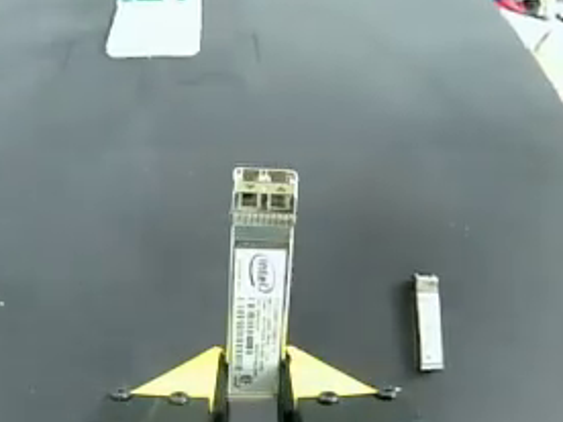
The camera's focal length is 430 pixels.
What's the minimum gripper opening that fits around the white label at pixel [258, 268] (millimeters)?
12 millimeters wide.

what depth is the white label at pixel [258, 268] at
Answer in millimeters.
99 millimeters.

